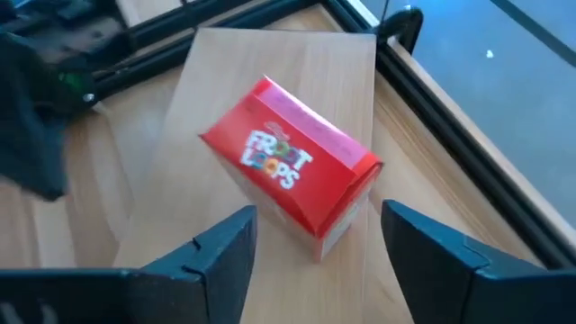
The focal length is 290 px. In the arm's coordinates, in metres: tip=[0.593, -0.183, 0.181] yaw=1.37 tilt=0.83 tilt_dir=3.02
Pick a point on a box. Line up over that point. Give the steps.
Box: pixel (304, 171)
Going straight down, the gripper lands at: (321, 217)
Offset right in the image ≈ -0.006 m
Offset up in the image ≈ 0.019 m
Image right, in the arm's axes = (cos(yaw), sin(yaw)) = (cos(1.37), sin(1.37)) = (0.199, 0.980)
Image up, in the arm's axes = (-sin(yaw), cos(yaw)) = (-0.980, 0.199)
Move = offset right × image right + offset up × image up = -0.006 × (0.199, 0.980) + 0.019 × (-0.980, 0.199) = (-0.020, -0.002) m
Goal = tip + move = (0.593, -0.183) + (-0.020, -0.002) = (0.573, -0.185) m
Distance to move = √((-0.020)² + (-0.002)²) = 0.02010 m
Lined up before the move (within 0.02 m)? 0.02010 ≥ 0.02, so no
